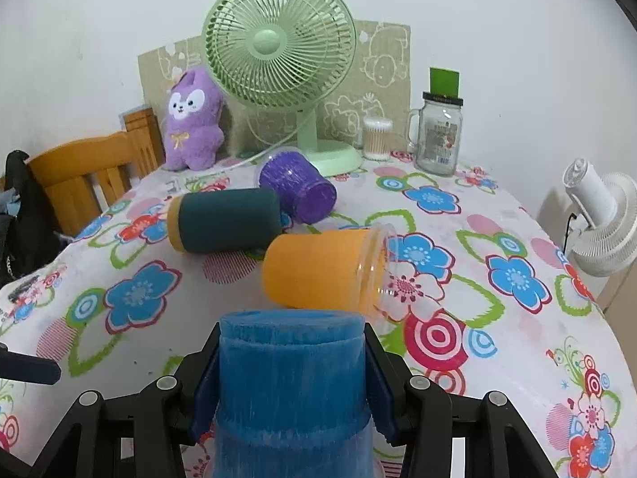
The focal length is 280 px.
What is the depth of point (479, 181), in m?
0.397
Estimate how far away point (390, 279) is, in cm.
22.7
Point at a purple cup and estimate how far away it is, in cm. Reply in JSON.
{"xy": [308, 196], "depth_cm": 27.9}
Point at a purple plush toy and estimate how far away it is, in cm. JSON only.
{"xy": [194, 138], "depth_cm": 46.6}
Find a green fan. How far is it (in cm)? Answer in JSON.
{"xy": [278, 34], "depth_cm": 25.6}
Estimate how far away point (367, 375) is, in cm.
9.1
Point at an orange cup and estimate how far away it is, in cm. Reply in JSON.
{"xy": [340, 269], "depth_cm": 15.5}
